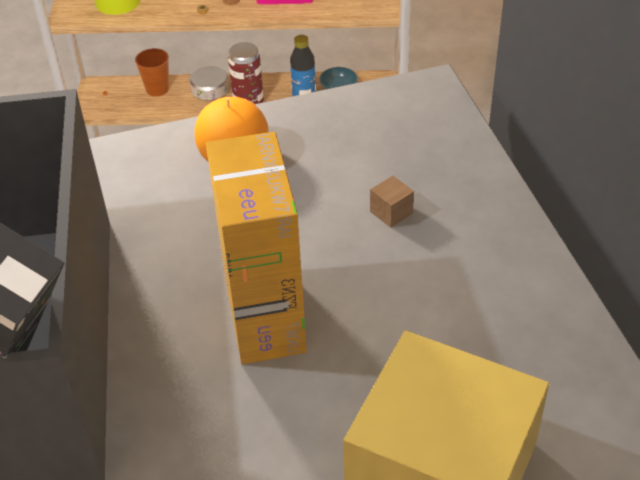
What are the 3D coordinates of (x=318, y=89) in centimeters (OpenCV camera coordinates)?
(-0.3, -32.9, 225.1)

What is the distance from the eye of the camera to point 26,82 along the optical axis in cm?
271.3

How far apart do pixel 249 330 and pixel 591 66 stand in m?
0.43

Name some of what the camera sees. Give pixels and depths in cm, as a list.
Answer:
- block (391, 201): 100.3 cm

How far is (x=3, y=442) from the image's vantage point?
771mm

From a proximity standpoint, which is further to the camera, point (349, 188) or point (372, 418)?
point (349, 188)

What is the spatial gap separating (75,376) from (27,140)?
0.28 metres

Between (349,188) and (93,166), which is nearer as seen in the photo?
(93,166)

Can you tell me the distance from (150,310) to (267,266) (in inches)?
7.09

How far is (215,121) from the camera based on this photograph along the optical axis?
3.408 feet

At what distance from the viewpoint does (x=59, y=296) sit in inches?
29.37

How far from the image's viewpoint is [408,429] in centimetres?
75.6

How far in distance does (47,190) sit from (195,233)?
0.485 ft

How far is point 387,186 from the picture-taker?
3.339 ft

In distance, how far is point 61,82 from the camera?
212.0cm

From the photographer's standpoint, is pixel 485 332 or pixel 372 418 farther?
pixel 485 332

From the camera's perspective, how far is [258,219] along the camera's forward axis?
30.98 inches

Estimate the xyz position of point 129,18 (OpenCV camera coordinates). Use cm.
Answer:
(-37.8, -44.0, 204.6)
